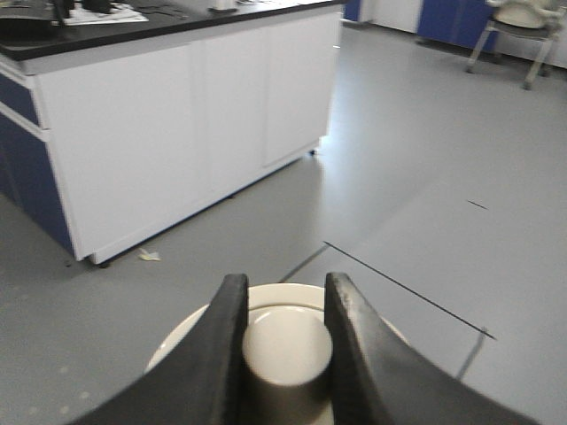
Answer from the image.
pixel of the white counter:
[177, 125]
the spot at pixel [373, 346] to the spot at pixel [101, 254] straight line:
1.59m
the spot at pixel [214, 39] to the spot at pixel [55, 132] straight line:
0.61m
